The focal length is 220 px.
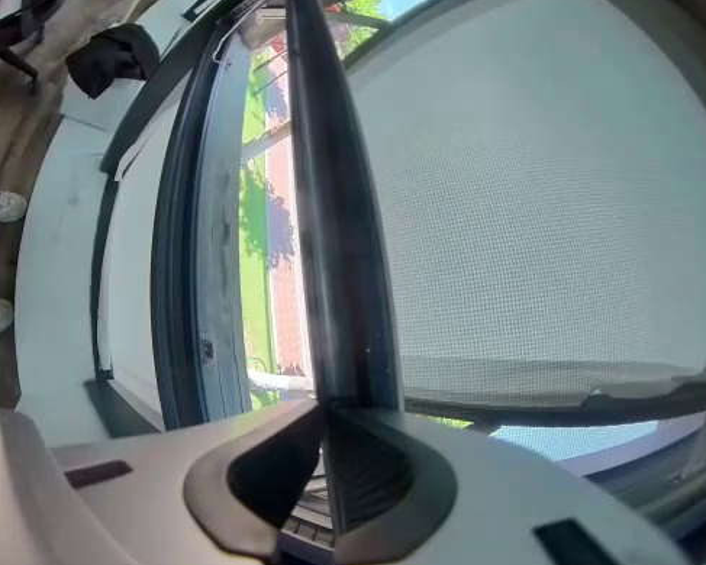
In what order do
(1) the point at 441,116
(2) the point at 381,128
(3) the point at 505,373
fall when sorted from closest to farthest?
(3) the point at 505,373
(1) the point at 441,116
(2) the point at 381,128

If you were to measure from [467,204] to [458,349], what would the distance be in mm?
221

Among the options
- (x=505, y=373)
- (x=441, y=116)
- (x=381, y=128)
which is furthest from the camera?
(x=381, y=128)

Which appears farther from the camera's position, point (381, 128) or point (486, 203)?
point (381, 128)

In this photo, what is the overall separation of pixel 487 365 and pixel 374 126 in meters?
0.49

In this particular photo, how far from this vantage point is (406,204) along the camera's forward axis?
379 millimetres

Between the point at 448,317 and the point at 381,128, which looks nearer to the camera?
the point at 448,317

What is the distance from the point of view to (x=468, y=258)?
1.028 feet

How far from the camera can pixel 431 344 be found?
345mm

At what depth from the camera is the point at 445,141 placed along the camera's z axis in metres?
0.33

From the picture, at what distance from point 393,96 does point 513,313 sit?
467 millimetres

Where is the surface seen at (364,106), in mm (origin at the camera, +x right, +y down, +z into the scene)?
(37, -410, 437)

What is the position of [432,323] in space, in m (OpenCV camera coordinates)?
(0.130, 0.066, 0.345)

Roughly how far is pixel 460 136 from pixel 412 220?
16.5 centimetres

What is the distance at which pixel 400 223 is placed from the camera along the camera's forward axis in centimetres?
38.5

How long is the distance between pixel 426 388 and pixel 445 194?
0.32 metres

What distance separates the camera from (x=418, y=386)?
34.9cm

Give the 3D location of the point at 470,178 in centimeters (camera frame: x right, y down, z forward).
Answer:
(18.5, -16.0, 30.9)

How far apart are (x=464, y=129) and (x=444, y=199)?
127 millimetres

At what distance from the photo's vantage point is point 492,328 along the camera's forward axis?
0.946ft

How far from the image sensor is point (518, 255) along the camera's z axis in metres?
0.27

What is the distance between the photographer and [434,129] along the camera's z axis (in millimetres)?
341
